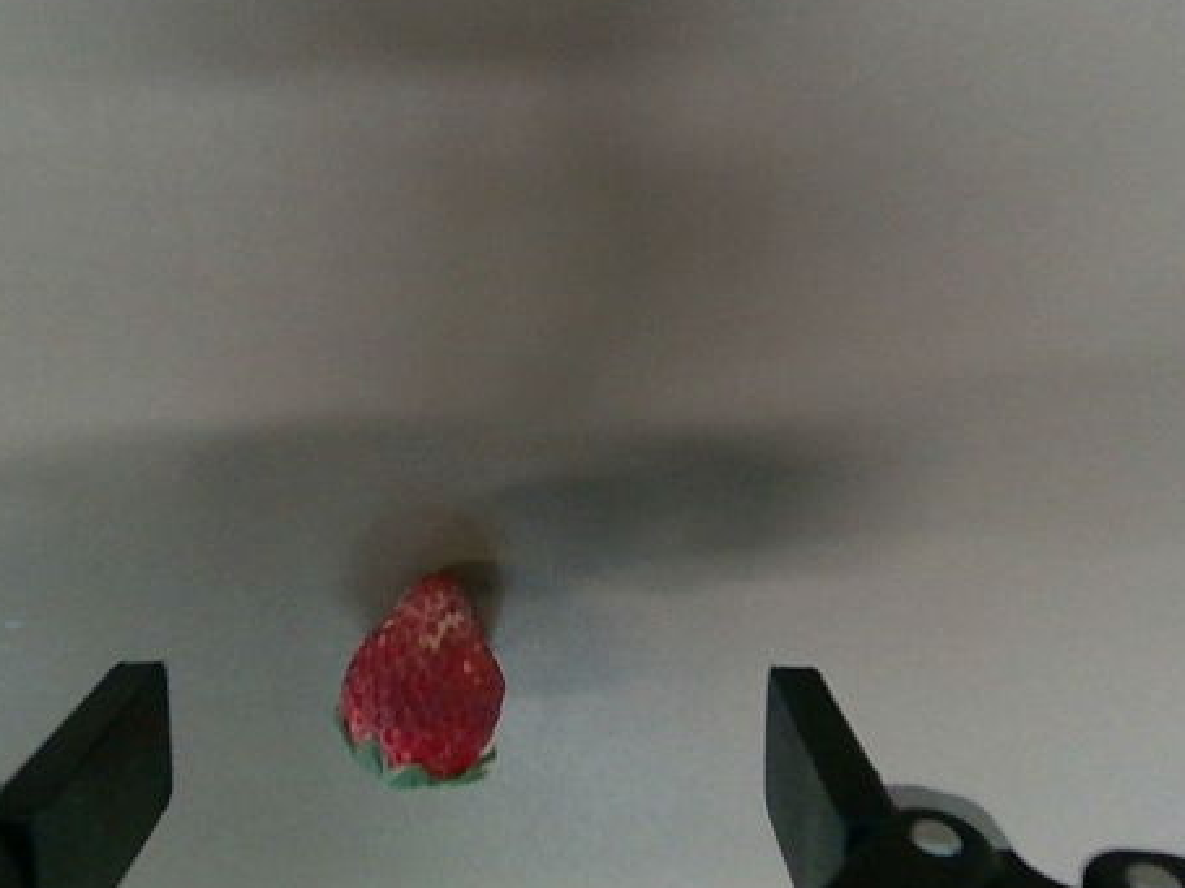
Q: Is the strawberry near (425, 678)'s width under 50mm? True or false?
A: true
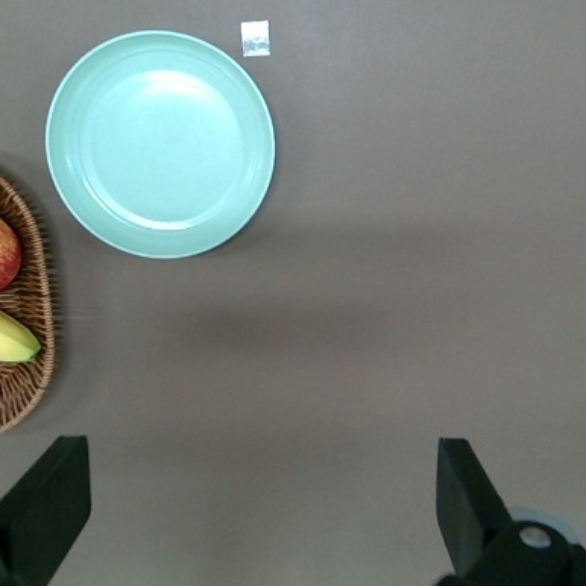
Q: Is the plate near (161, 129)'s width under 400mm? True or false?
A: true
